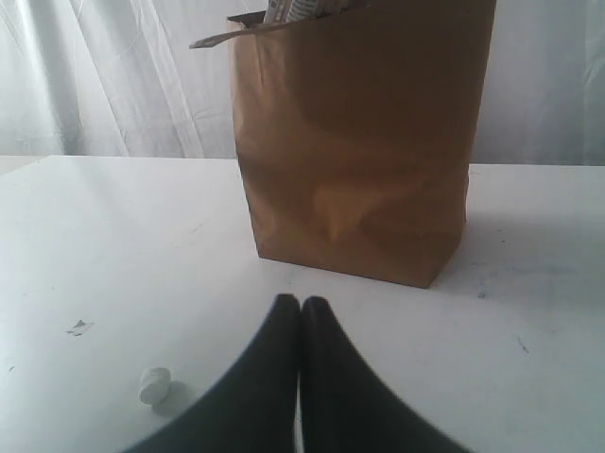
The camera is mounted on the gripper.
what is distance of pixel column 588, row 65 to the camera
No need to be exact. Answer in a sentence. The camera sees pixel column 588, row 65 at a depth of 68 centimetres.
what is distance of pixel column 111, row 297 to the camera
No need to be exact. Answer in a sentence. The camera sees pixel column 111, row 297 at a depth of 56 centimetres.
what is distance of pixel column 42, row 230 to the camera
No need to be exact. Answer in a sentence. The camera sees pixel column 42, row 230 at a depth of 80 centimetres.
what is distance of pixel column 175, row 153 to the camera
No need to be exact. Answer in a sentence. The camera sees pixel column 175, row 153 at a depth of 122 centimetres.
